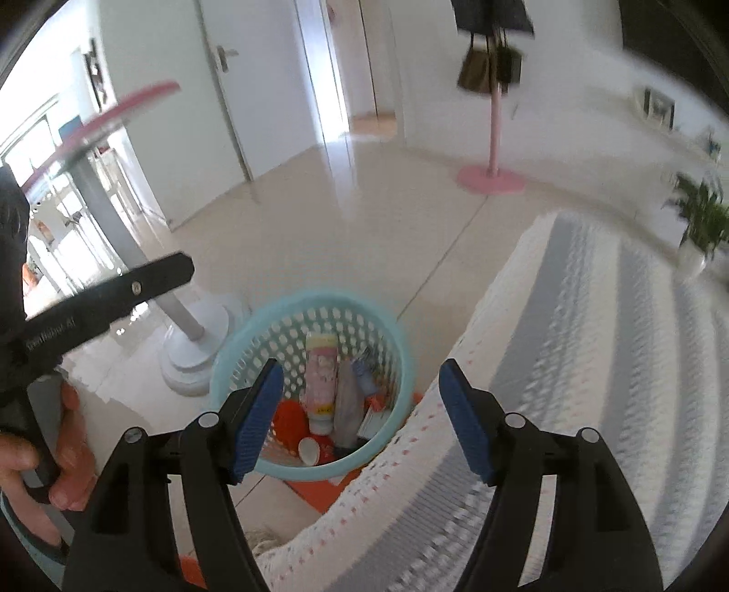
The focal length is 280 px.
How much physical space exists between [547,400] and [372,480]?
0.543 feet

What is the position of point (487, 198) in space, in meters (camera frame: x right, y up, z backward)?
(0.574, 0.453, -1.164)

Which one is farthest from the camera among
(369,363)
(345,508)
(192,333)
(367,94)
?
(367,94)

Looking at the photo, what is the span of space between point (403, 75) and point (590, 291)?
5.562ft

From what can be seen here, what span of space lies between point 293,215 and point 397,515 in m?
1.301

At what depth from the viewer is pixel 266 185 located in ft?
5.342

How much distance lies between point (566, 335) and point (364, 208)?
1.095 m

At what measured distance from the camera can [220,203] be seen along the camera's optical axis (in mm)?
1571

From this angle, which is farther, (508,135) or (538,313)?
(508,135)

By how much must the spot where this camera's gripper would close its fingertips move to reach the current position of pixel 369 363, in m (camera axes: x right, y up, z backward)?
(0.007, -0.060, -0.269)

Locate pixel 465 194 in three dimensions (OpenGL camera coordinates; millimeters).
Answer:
(481, 479, -1206)

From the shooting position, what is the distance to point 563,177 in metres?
1.152

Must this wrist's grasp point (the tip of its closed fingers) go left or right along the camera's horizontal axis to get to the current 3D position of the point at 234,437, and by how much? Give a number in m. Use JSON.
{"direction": "left", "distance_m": 0.039}

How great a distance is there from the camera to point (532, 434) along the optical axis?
63mm

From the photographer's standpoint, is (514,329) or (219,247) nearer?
(514,329)

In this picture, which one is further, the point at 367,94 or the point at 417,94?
the point at 367,94

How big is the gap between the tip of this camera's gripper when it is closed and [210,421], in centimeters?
7.5

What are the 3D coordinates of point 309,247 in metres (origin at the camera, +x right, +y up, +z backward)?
(-0.213, 0.189, -1.076)

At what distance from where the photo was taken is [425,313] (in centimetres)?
78.2

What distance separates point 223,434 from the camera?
70mm

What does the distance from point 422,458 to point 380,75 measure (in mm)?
3504

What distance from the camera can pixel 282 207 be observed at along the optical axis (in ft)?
4.472

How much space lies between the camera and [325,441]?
1.332 ft

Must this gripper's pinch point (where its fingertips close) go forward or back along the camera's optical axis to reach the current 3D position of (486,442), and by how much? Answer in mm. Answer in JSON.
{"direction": "back", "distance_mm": 64}

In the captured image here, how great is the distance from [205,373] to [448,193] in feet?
4.013

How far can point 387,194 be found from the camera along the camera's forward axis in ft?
4.231

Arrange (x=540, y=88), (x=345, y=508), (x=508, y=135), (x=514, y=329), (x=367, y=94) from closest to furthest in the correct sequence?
(x=345, y=508) < (x=514, y=329) < (x=540, y=88) < (x=508, y=135) < (x=367, y=94)
